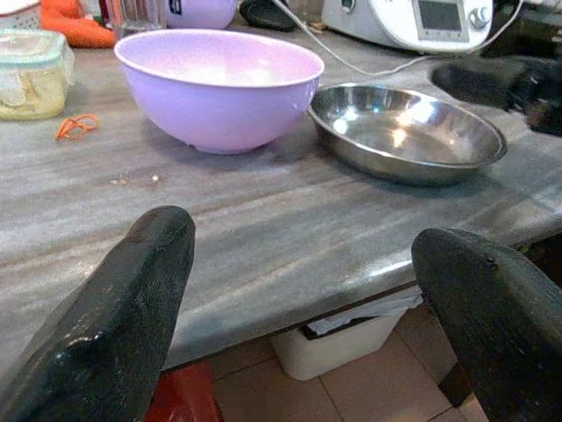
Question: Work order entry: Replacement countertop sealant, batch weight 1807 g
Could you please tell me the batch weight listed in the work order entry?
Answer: 1807 g

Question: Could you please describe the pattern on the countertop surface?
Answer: The countertop has a grey, streaky pattern of lighter and darker bands.

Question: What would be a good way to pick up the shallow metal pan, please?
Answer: Grip it by the rim and keep it level.

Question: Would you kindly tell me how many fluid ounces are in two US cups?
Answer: There are 16 US fluid ounces in two US cups.

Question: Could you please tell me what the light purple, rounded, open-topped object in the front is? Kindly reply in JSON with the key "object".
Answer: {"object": "bowl"}

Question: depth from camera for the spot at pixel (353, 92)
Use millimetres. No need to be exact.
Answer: 325 mm

